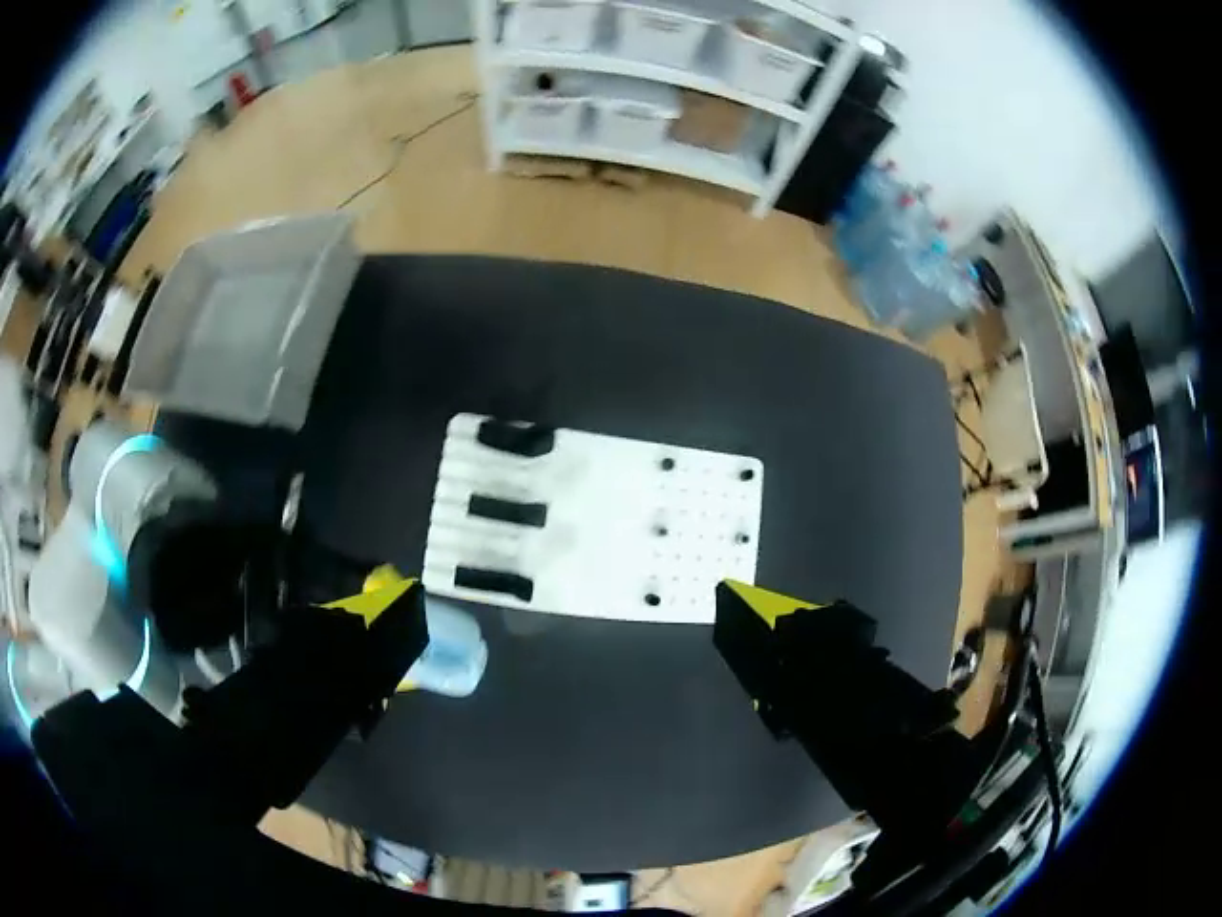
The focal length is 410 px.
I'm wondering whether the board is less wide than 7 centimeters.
no

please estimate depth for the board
34.1 centimeters

